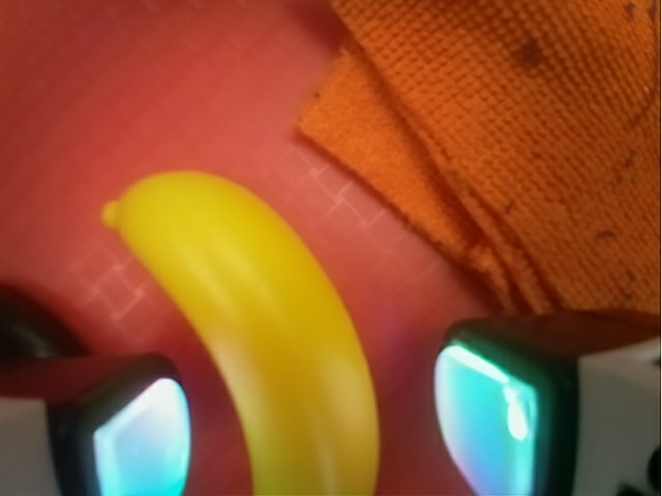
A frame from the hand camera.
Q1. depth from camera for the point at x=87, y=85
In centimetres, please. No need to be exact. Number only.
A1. 8

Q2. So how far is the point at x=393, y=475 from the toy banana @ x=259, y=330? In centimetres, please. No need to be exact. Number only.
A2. 5

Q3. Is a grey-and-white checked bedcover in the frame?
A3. No.

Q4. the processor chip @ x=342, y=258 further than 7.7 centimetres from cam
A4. Not visible.

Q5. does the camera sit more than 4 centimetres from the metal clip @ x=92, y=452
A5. Not visible.

